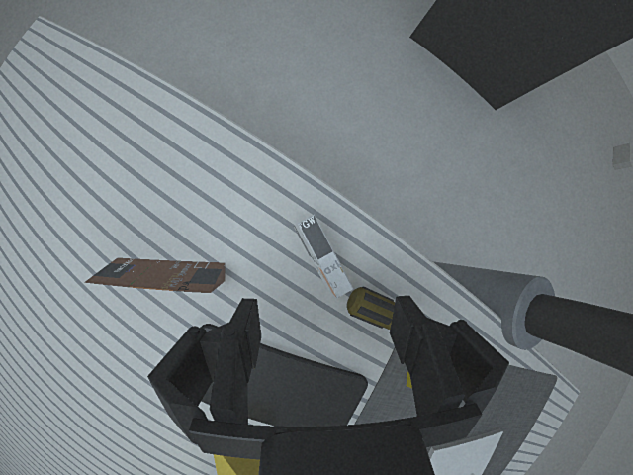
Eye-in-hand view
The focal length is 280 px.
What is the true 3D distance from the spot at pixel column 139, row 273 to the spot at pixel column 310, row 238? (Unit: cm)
13.3 cm
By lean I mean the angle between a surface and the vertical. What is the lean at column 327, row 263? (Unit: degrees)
89 degrees
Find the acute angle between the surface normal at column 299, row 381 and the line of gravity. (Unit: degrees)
0 degrees
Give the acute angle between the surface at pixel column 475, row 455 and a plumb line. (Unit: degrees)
90 degrees
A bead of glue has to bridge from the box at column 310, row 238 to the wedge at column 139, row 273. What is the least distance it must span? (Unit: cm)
6.4 cm
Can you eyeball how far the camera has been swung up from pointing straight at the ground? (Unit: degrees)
8 degrees
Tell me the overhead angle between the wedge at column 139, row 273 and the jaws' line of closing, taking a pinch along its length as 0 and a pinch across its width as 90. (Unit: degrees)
2 degrees
